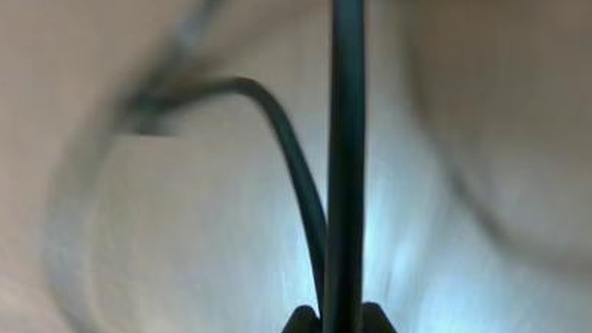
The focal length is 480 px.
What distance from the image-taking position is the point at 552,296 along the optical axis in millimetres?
177

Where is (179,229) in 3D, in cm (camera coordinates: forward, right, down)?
(21.6, -5.0, 2.8)

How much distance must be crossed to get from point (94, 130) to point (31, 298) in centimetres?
9.5

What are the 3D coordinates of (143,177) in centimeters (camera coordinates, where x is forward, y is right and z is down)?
(21.6, -6.6, 0.5)

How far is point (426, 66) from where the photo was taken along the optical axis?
17.4 cm

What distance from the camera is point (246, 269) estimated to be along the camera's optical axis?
0.21 meters

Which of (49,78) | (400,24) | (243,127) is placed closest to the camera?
(400,24)

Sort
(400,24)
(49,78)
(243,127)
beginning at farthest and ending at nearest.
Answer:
(49,78)
(243,127)
(400,24)

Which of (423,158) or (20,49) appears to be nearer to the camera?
(423,158)

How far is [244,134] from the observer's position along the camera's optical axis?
19.9cm

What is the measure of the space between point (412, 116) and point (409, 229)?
0.145 feet

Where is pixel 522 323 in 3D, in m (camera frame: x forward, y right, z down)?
(0.182, 0.088, 0.061)

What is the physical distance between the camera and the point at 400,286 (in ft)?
0.63

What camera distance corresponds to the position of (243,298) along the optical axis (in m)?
0.21

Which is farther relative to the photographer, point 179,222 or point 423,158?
point 179,222

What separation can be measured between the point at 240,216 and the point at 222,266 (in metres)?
0.03

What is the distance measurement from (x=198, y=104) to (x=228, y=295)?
84 millimetres

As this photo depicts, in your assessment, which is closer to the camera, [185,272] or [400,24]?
[400,24]

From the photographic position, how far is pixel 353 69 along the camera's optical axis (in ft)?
0.59

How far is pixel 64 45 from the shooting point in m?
0.21

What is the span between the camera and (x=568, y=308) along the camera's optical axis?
17.6 cm

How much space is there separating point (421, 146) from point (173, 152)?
10.4cm

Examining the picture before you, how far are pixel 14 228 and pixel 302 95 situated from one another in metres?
0.16
